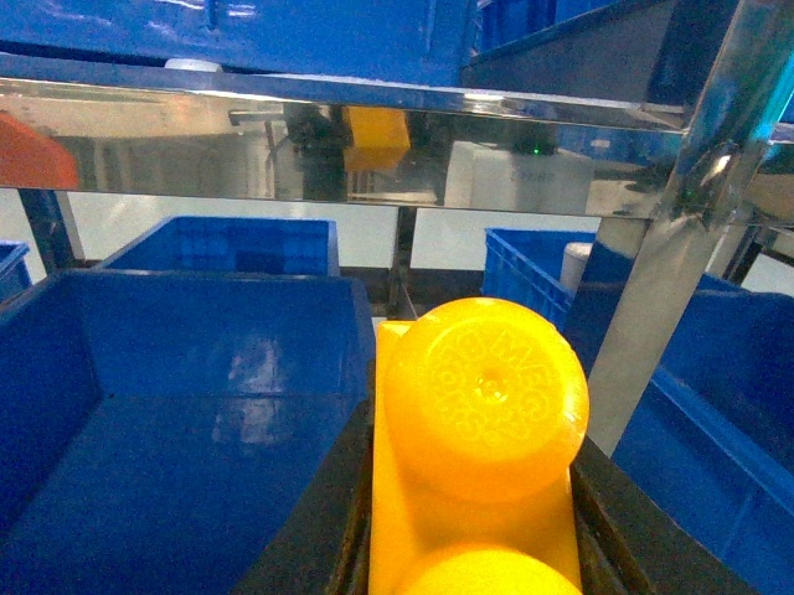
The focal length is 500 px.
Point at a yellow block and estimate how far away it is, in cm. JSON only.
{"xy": [478, 420], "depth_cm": 6.6}
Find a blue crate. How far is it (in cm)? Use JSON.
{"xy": [187, 409], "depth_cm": 62.6}
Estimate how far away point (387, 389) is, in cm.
7.4
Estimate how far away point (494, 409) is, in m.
0.07
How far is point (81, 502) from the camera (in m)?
0.49
